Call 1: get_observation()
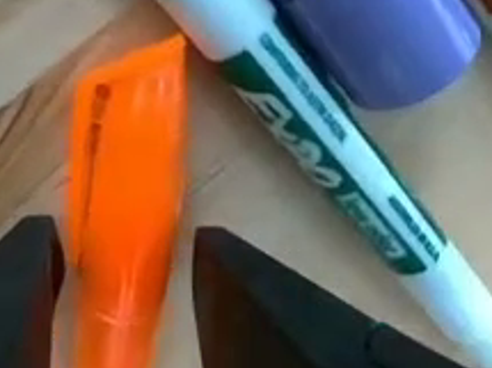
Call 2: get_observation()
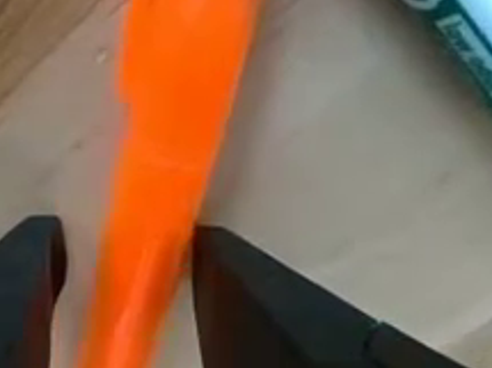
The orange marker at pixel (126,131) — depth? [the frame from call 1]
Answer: approximately 8.1 centimeters
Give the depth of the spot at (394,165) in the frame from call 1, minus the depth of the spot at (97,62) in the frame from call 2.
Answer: 2.1 centimeters
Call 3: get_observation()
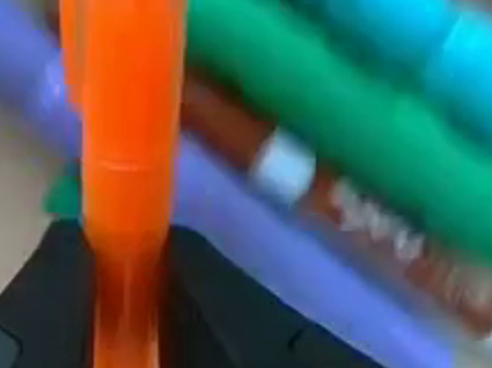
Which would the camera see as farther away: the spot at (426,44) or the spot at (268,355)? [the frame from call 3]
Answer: the spot at (426,44)
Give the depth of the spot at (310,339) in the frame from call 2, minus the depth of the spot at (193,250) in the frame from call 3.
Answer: -2.1 centimeters
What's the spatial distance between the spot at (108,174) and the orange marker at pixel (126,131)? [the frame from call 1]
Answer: approximately 0.6 centimeters
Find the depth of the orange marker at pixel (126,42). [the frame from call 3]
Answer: approximately 8.2 centimeters
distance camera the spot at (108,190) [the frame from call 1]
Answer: approximately 8.3 centimeters
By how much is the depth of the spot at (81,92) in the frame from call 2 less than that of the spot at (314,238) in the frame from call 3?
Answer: 7.3 centimeters
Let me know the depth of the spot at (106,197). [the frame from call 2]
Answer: approximately 8.9 centimeters
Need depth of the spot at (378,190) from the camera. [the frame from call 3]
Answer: approximately 15.3 centimeters
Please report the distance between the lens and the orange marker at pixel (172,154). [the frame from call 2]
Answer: approximately 8.1 centimeters
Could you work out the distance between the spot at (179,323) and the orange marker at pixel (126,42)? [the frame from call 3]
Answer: approximately 3.2 centimeters
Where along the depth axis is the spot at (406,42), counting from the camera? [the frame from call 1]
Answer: approximately 8.1 centimeters
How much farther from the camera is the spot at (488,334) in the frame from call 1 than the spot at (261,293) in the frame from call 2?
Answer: 2.5 centimeters
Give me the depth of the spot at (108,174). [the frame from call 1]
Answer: approximately 8.2 centimeters
